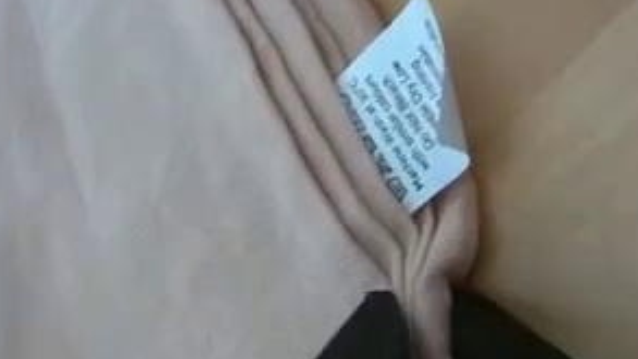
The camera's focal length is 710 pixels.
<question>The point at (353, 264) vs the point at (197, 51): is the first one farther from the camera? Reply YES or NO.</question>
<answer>NO</answer>
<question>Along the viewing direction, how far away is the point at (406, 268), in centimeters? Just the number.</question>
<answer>10.4</answer>
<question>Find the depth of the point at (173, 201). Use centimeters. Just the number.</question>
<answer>13.0</answer>
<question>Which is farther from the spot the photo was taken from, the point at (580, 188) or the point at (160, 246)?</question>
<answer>point at (160, 246)</answer>
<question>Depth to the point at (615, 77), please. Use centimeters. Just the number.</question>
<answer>9.5</answer>
